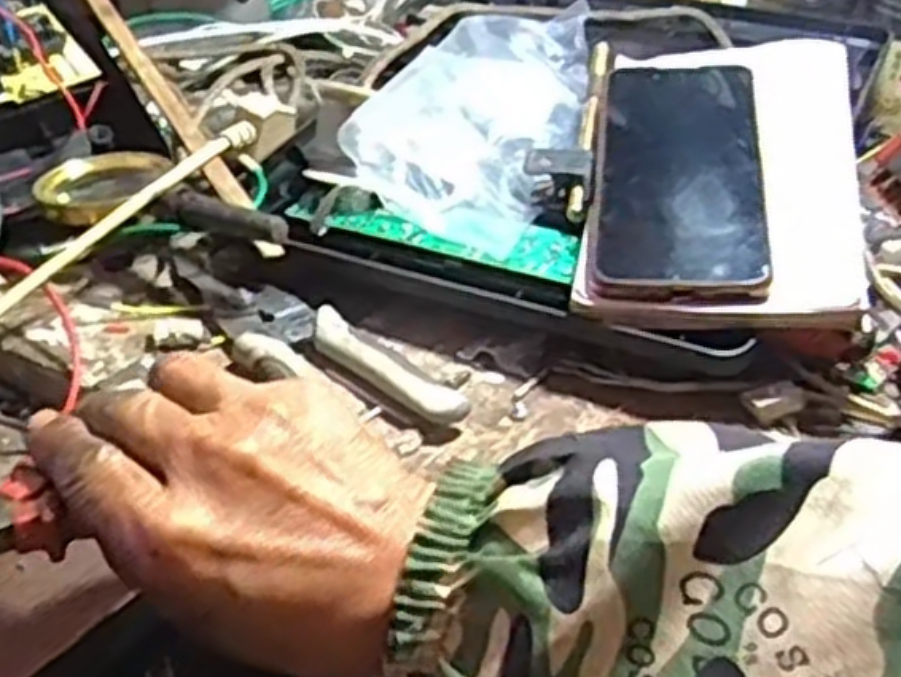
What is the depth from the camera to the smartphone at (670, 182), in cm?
52.1
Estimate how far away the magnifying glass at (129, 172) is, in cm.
53.6
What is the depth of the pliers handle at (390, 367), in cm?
47.5
